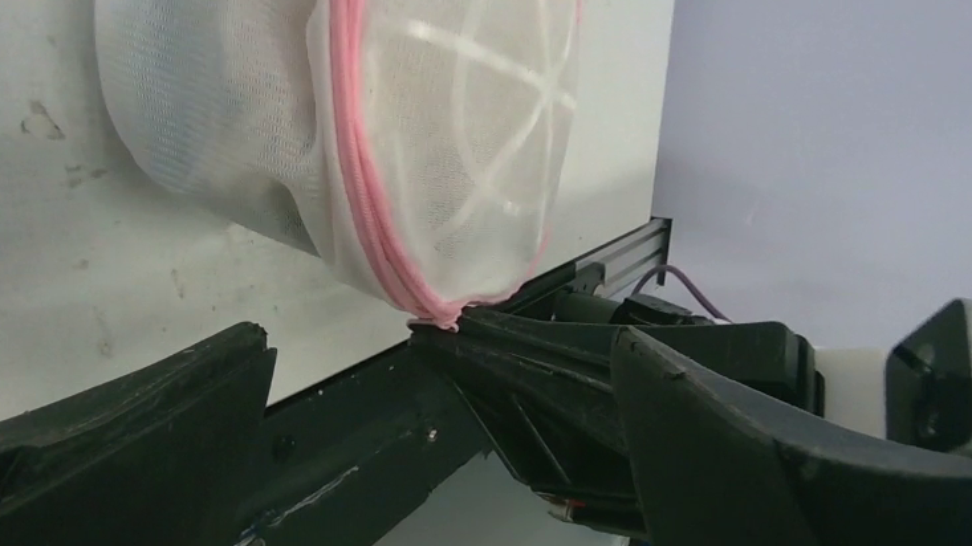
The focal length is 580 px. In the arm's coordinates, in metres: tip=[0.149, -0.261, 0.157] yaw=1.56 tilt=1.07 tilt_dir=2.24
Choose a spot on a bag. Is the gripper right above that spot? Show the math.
Bag: at (341, 81)
Going straight down, the gripper lands at: (151, 248)
Error right in the image ≈ -0.003 m
Error up in the image ≈ 0.063 m
Image right, in the arm's axes = (cos(yaw), sin(yaw)) = (cos(1.56), sin(1.56)) = (0.011, 1.000)
Image up, in the arm's axes = (-sin(yaw), cos(yaw)) = (-1.000, 0.011)
Move = error right * image right + error up * image up = -0.003 * (0.011, 1.000) + 0.063 * (-1.000, 0.011) = (-0.063, -0.002) m
New position = tip + move = (0.149, -0.261) + (-0.063, -0.002) = (0.086, -0.263) m
Distance to move = sqrt((-0.063)^2 + (-0.002)^2) = 0.063 m
Lined up (within 0.02 m)? 0.063 >= 0.02, so no
